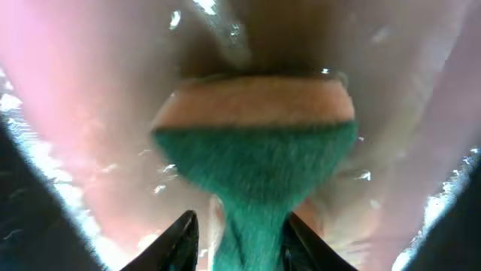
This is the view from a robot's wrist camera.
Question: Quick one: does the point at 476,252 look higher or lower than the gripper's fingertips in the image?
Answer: lower

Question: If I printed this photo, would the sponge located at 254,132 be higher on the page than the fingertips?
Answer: yes

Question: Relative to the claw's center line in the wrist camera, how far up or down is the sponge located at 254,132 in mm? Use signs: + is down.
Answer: -45

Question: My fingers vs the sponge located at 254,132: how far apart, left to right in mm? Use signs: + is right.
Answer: +4

